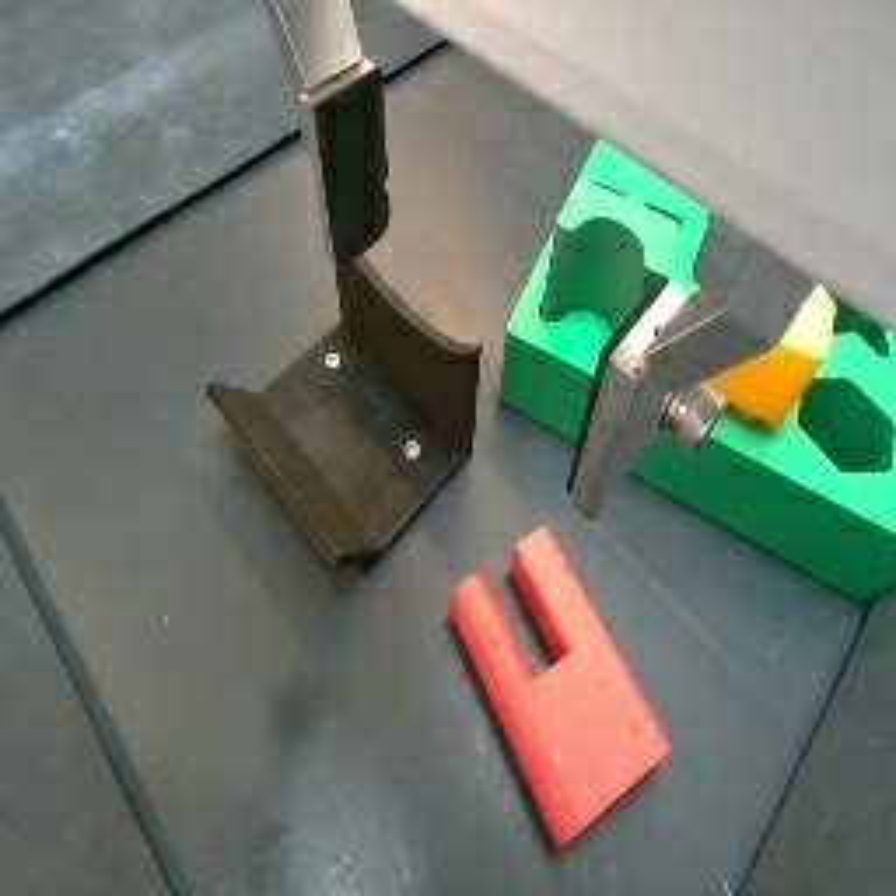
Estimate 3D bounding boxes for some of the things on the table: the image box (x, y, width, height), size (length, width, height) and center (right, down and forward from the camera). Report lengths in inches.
1. black metal bracket: [206, 259, 274, 305]; [4.6, 4.1, 2.4]; [-2.4, -0.7, 12.5] in

